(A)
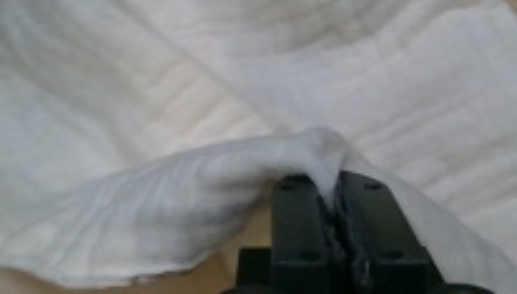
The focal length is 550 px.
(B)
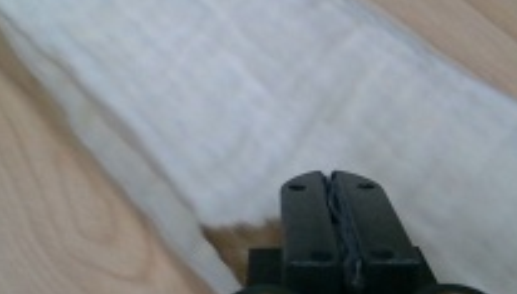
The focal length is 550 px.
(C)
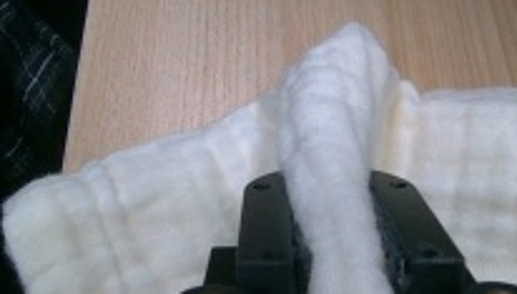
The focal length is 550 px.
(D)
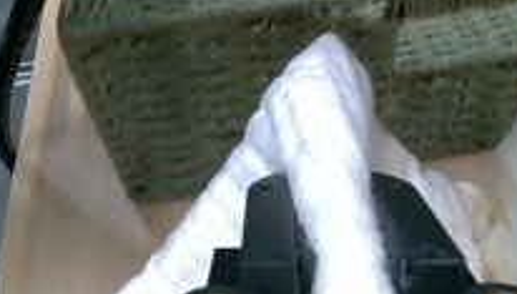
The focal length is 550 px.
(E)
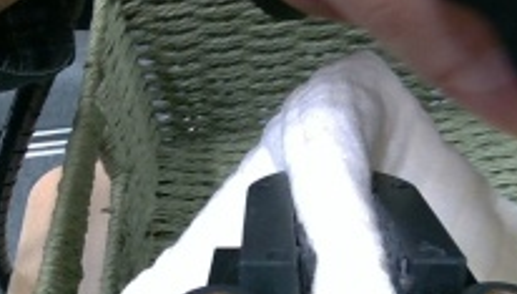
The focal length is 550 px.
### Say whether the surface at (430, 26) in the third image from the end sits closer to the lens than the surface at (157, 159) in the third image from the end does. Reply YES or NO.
NO

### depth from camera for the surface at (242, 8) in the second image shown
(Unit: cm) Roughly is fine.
16

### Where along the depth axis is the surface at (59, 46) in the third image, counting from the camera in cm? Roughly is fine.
23

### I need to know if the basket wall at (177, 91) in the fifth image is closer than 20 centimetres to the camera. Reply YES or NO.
NO

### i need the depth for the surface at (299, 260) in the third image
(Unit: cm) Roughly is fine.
8

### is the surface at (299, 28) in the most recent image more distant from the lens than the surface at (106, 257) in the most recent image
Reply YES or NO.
YES

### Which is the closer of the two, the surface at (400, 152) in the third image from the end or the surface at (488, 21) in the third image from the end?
surface at (400, 152) in the third image from the end

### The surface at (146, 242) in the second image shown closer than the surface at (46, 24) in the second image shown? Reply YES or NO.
YES

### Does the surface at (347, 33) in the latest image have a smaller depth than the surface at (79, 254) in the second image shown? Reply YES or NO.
NO

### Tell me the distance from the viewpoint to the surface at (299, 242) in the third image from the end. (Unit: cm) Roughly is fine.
8

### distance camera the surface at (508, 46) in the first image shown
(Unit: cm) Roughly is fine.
20

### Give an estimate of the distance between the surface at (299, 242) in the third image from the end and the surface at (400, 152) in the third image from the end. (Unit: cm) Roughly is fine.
3

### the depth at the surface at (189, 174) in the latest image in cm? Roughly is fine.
34

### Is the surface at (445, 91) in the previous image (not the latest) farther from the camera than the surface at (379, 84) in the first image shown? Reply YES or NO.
YES

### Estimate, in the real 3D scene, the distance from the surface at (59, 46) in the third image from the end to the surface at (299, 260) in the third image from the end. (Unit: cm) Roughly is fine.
18

